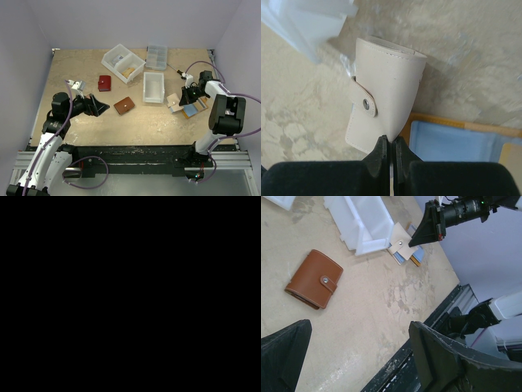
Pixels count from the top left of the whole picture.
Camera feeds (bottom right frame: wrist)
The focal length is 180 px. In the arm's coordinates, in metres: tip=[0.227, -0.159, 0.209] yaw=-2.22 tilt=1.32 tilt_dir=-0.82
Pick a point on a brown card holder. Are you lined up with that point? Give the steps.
Brown card holder: at (314, 278)
Going straight down, the gripper lands at: (298, 349)
Gap right in the picture ≈ 0.002 m
Gap up in the picture ≈ 0.127 m
Picture right, in the arm's axes = (cos(yaw), sin(yaw)) = (cos(-2.22), sin(-2.22)) = (-0.605, -0.797)
Picture up, in the arm's axes = (-sin(yaw), cos(yaw)) = (0.797, -0.605)
Move = gap right × picture right + gap up × picture up = 0.002 × (-0.605, -0.797) + 0.127 × (0.797, -0.605) = (0.100, -0.078) m
Target = tip + move = (0.227, -0.159) + (0.100, -0.078) = (0.327, -0.237) m
Distance to move = √(0.100² + (-0.078)²) = 0.127 m
Lined up (within 0.02 m)? 0.127 ≥ 0.02, so no
